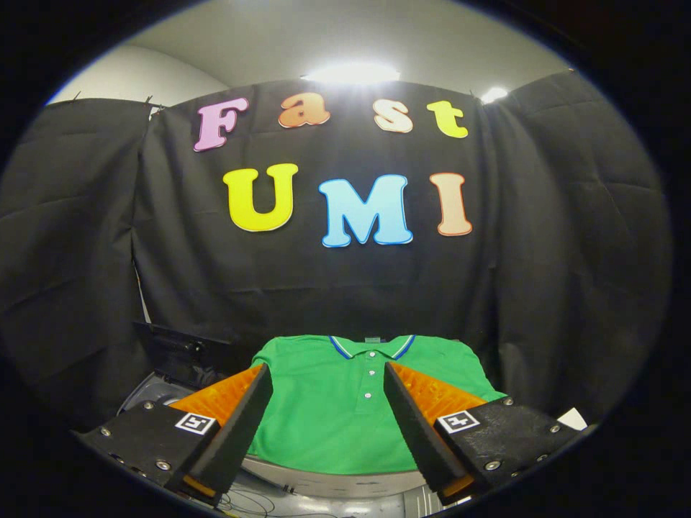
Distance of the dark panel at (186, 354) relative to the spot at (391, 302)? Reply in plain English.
About 0.766 m, straight-line.
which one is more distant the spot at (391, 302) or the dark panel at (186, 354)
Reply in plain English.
It would be the spot at (391, 302).
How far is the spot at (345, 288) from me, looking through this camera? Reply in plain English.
Somewhere near 0.948 m.
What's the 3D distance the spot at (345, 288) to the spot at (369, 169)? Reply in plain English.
Roughly 0.562 m in a straight line.
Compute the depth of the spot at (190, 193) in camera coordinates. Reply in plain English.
Somewhere near 0.853 m.
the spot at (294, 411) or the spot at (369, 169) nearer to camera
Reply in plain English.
Going with the spot at (294, 411).
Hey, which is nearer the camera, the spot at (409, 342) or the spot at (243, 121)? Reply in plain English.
Going with the spot at (409, 342).
